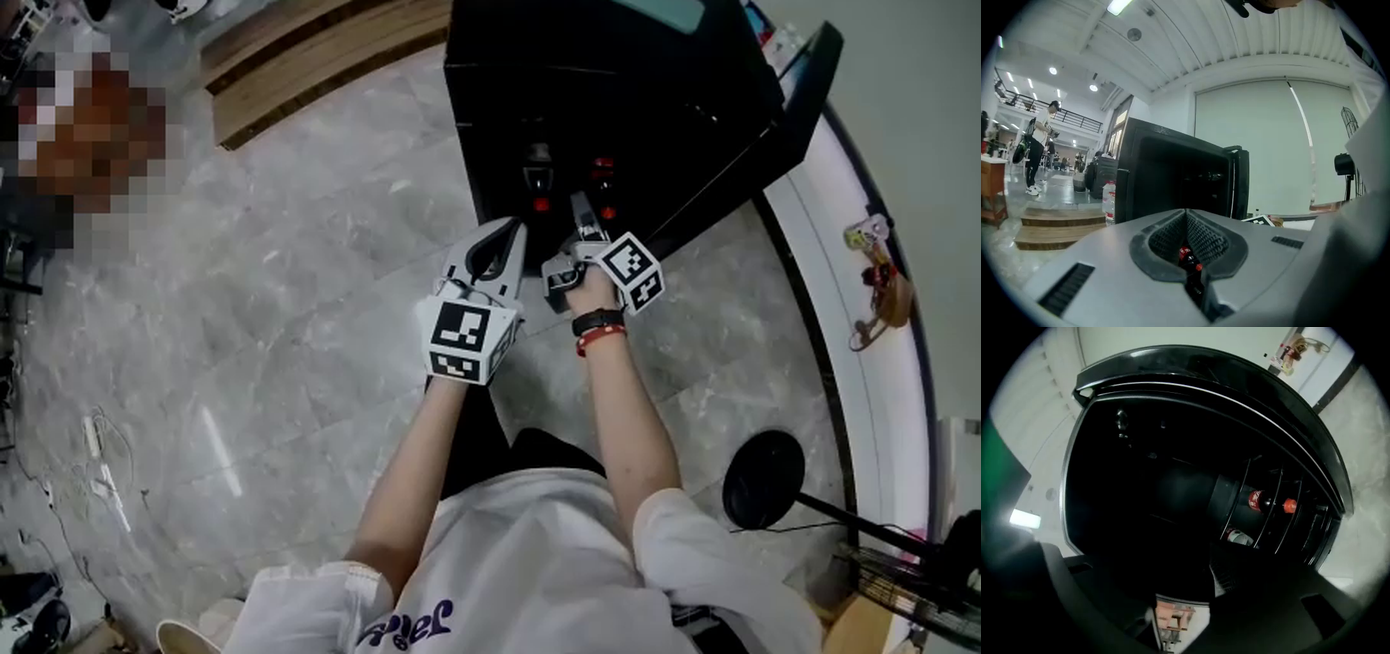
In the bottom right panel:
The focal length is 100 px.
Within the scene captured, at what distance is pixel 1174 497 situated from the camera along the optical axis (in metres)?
0.435

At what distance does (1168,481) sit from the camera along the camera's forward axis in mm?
429

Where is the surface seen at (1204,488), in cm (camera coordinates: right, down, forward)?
(7.8, -1.4, 42.1)

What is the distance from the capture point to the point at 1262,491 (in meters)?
0.220

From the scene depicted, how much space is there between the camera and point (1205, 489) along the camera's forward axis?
0.421m

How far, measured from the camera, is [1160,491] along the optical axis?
43.4 centimetres

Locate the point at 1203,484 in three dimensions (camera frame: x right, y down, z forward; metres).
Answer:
(0.075, -0.031, 0.421)

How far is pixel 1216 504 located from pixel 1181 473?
0.206 m

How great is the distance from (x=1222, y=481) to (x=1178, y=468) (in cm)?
20.0

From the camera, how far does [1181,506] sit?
0.436 m

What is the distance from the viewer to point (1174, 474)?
16.74 inches

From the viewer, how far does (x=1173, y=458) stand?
0.413 metres

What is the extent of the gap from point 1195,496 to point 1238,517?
21.8 cm

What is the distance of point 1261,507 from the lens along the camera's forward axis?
205mm

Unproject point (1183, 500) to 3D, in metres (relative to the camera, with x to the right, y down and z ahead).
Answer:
(-0.015, 0.043, 0.434)
